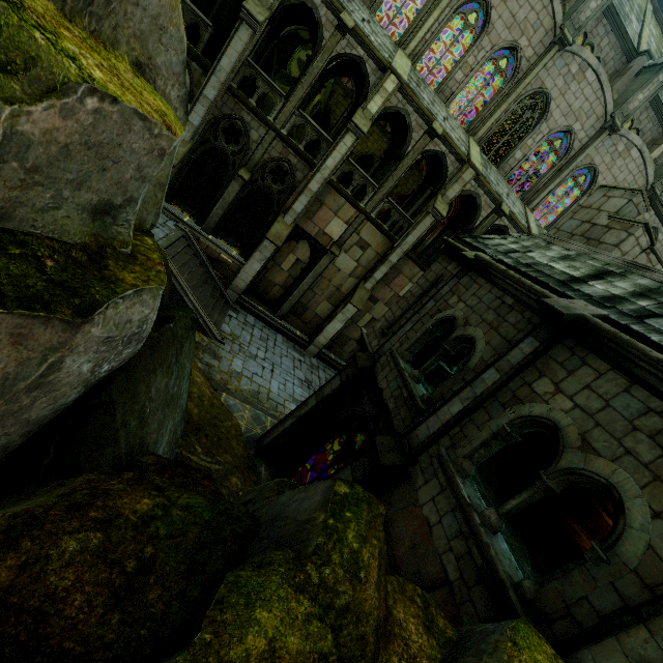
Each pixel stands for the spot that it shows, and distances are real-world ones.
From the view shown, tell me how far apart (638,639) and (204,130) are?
2021cm

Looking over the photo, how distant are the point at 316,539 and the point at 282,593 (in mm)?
509

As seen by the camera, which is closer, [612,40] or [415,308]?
[415,308]

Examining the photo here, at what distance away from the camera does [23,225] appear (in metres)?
2.50

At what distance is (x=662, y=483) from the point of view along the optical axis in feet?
12.8

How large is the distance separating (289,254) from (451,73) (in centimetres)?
1342

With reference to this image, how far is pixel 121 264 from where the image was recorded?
3191 mm

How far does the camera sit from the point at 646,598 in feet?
11.5

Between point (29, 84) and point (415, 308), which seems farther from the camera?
point (415, 308)

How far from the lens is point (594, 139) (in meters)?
20.3

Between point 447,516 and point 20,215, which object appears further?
point 447,516

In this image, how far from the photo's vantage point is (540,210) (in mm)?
36750

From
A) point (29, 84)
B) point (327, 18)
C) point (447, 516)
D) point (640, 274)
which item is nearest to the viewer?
point (29, 84)

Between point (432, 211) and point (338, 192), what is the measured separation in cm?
524

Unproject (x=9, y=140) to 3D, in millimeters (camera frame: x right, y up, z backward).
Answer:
(-2037, 1211, -2100)

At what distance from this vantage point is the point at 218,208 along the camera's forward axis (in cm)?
1739

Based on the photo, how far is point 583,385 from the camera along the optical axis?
203 inches

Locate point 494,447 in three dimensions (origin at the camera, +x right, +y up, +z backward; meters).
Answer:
(2.88, -2.04, -5.84)

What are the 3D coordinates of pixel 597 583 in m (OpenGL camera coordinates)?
(3.08, -2.92, -3.84)

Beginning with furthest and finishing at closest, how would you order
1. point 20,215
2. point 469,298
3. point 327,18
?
point 327,18
point 469,298
point 20,215

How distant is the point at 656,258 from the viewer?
387 inches

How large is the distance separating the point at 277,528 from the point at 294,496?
49 centimetres

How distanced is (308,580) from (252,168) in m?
18.0
